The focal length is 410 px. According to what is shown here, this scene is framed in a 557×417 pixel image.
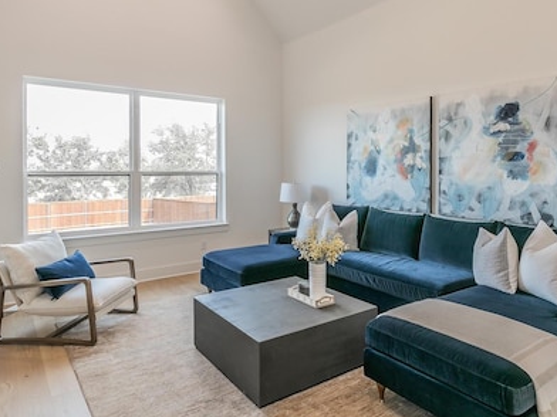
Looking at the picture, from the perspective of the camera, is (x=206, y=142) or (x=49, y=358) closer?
(x=49, y=358)

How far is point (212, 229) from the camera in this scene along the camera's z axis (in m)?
5.50

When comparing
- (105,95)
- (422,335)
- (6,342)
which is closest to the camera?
(422,335)

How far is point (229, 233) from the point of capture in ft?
18.6

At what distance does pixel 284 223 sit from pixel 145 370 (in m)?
3.52

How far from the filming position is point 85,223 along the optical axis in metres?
4.70

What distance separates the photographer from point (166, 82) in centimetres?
496

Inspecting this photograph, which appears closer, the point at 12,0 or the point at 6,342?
the point at 6,342

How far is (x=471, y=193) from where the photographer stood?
12.2 ft

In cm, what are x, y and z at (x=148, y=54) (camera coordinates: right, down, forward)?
(-157, -187, 479)

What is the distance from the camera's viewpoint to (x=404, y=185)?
4331 mm

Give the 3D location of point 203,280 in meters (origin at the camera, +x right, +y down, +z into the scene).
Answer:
(-0.78, 0.74, 4.38)

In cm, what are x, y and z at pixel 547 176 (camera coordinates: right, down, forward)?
(215, -26, 317)

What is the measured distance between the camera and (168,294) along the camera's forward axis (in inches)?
177

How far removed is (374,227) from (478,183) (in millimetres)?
1114

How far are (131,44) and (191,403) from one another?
395cm

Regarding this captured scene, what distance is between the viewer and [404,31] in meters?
4.18

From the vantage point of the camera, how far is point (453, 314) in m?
2.38

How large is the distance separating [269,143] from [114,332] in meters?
3.36

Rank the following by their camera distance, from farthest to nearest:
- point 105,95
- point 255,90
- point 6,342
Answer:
point 255,90 → point 105,95 → point 6,342

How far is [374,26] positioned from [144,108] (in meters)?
2.93

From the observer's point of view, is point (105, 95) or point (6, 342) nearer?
point (6, 342)

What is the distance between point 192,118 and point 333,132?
187cm
